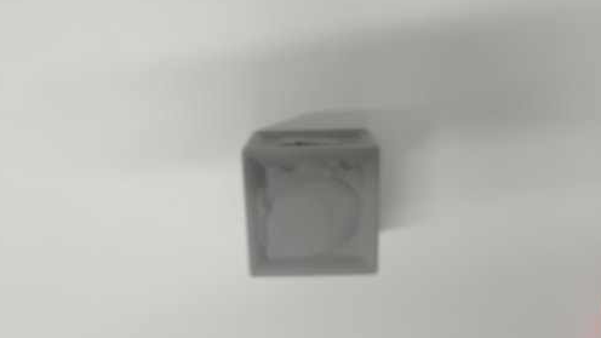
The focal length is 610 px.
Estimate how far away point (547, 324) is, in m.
0.319
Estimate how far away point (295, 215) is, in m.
0.249
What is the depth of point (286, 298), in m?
0.317
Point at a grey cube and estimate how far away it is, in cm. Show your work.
Location: (313, 178)
Opposite edges: (246, 202), (378, 202)
Span in pixels = 378 - 246 = 132 px
Real span ~ 5.3 cm
Depth = focal length * real span / span in pixels = 610 * 5.3 / 132 = 24.5 cm
